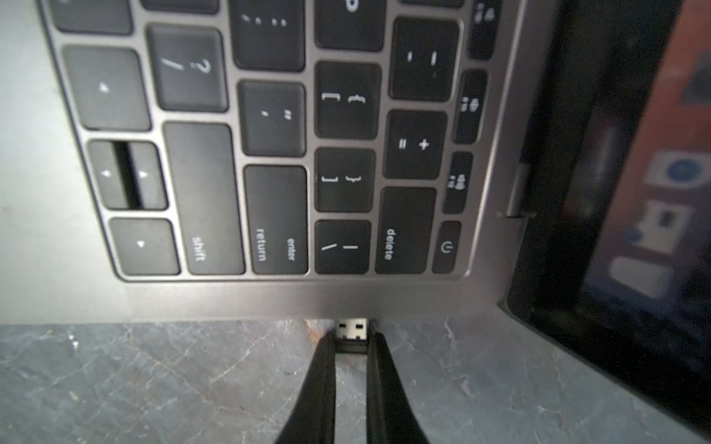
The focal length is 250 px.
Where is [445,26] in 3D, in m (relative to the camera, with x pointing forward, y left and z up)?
(0.059, -0.023, 0.042)

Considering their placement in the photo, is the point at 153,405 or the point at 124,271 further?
the point at 153,405

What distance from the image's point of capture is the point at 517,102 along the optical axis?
0.066m

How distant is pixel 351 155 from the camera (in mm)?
68

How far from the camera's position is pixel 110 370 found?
9.3 cm

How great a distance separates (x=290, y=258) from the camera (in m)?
0.077

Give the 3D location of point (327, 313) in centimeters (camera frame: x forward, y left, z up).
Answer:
(8.5, 0.7, -3.1)

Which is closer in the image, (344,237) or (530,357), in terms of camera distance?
(344,237)

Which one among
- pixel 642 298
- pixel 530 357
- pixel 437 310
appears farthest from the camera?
pixel 530 357

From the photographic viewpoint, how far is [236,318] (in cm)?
8.2

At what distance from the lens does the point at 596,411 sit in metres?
0.126

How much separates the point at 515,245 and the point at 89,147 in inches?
4.84

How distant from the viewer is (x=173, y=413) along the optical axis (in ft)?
0.332

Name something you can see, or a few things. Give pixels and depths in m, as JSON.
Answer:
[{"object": "wireless mouse receiver", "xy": [350, 328], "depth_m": 0.092}]

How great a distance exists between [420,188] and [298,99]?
4.0 centimetres

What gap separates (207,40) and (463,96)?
0.063 meters

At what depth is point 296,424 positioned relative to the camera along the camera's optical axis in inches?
2.28

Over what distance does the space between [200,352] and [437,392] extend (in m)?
0.100
